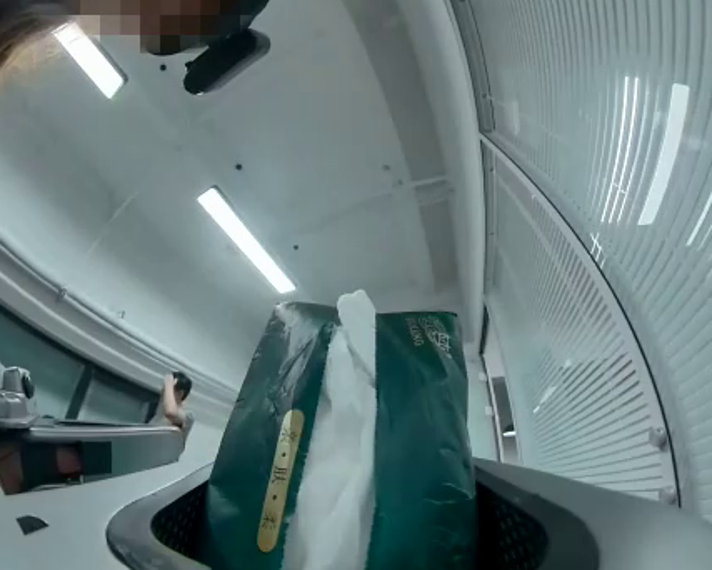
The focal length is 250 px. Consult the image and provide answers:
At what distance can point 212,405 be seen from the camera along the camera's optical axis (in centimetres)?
264.5

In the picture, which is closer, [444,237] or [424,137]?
[424,137]

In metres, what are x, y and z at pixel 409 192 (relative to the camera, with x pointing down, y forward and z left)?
(-0.869, 2.328, -0.496)

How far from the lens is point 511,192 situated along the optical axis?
91.0cm

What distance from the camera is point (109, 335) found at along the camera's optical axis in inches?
61.87

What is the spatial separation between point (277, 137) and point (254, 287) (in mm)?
1833

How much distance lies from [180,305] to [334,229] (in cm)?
195.3

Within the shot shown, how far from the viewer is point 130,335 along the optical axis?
1672mm

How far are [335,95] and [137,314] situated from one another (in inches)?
104.74

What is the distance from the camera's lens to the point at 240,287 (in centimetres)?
310.4

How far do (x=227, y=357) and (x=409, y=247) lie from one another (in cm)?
266.6

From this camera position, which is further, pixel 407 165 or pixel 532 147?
pixel 407 165

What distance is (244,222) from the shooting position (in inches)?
72.89

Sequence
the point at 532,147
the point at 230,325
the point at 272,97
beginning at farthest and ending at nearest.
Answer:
the point at 230,325 → the point at 272,97 → the point at 532,147

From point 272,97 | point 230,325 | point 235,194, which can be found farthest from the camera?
point 230,325

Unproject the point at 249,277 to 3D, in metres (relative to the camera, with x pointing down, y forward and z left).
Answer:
(-0.119, 2.980, 1.314)

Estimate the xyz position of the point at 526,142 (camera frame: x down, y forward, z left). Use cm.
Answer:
(-46.0, 67.9, -52.6)

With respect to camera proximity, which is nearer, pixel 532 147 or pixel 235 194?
pixel 532 147

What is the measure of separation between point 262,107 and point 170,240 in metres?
1.838

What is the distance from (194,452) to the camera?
87.21 inches

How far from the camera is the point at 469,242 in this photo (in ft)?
5.916

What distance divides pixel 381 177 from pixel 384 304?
65.72 inches

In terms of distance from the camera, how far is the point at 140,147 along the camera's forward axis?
1.757 meters
